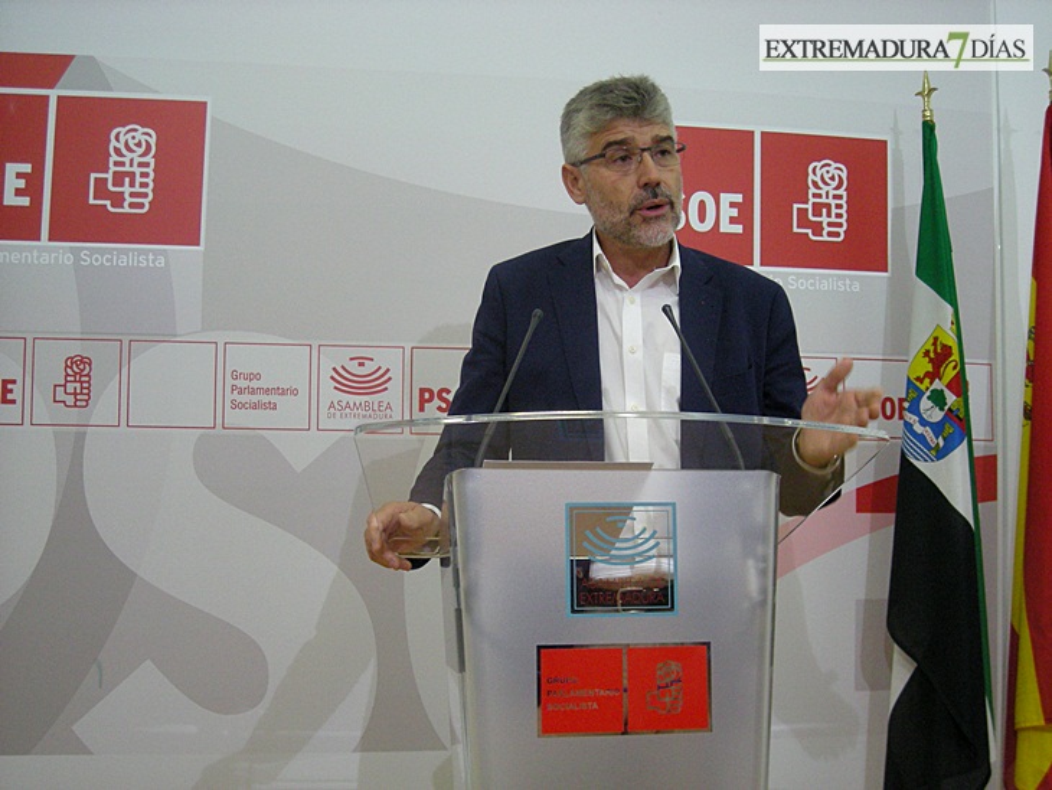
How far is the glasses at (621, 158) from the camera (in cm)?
196.5
